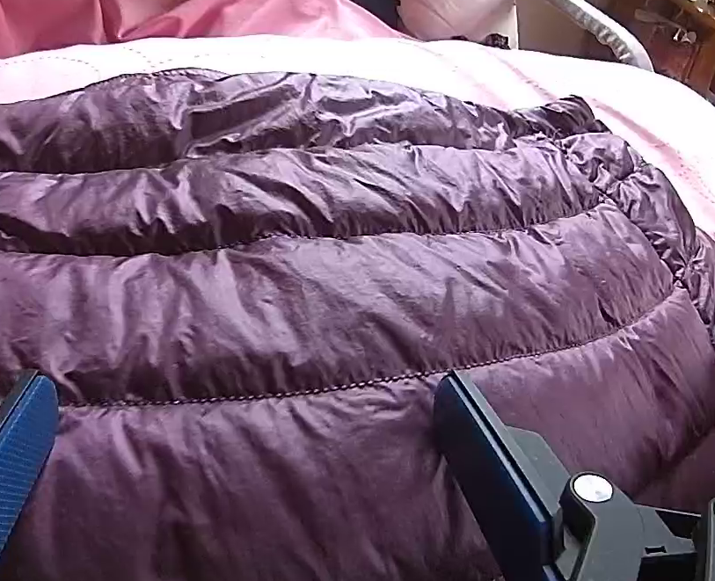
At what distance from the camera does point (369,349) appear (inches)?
5.4
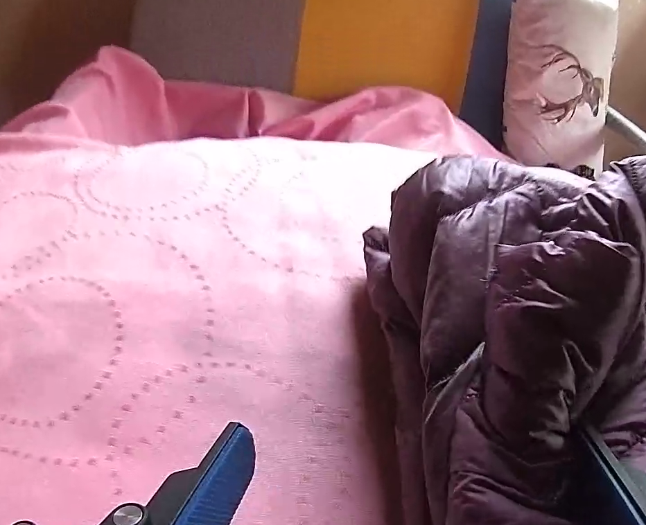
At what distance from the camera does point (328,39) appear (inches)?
32.2
